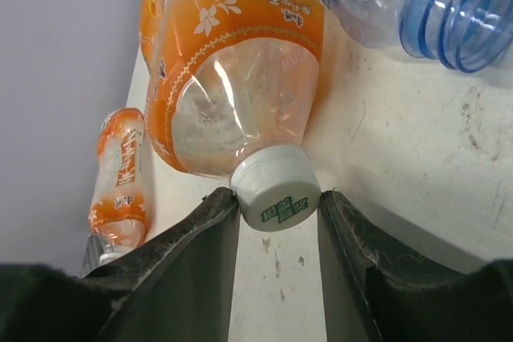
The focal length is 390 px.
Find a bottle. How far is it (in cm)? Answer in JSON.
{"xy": [232, 53], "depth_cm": 14.8}
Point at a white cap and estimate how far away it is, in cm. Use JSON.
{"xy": [274, 185], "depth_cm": 12.8}
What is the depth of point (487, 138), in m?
0.116
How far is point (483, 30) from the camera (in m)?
0.107
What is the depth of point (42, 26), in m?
0.578
